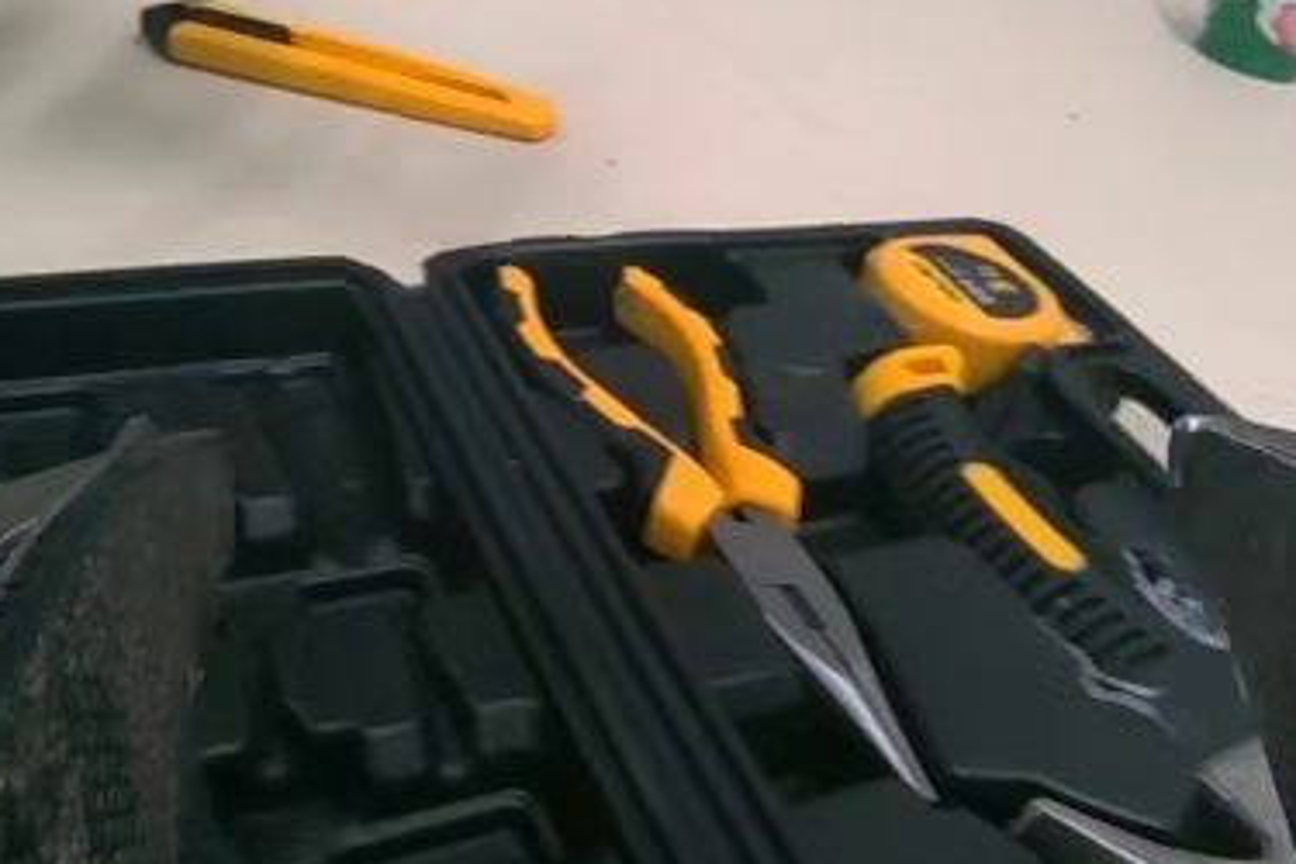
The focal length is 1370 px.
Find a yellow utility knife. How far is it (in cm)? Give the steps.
Pixel: (343, 70)
Edge pixels: (139, 23), (557, 118)
Apparent size = sqrt((557 - 139)**2 + (118 - 23)**2) = 429 px
Physical size ~ 14.5 cm
Depth = focal length * physical size / apparent size = 1370 * 14.5 / 429 = 46.3 cm
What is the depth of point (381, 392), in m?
0.292
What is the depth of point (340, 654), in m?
0.232
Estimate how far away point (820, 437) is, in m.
0.305
